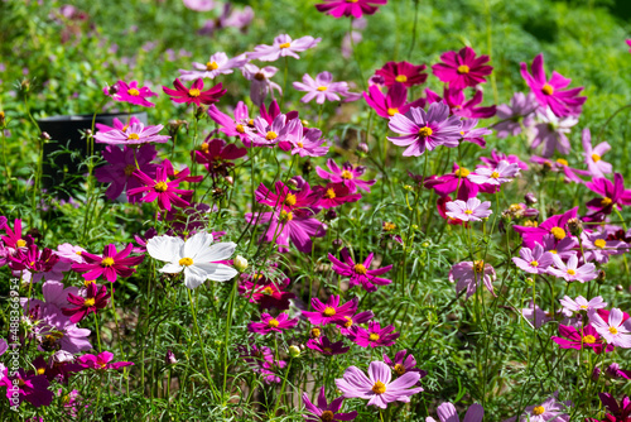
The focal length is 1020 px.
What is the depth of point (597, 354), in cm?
90.5
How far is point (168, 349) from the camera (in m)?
0.956
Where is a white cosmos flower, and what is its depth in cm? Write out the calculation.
Location: (193, 258)
Opposite edges: (147, 248), (237, 272)
Span in the image = sqrt((237 - 147)^2 + (272 - 248)^2) = 93 px
True span ≈ 7.3 cm
Distance from the camera = focal length * true span / span in the image = 1020 * 7.3 / 93 = 80.1 cm
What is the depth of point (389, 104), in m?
0.998
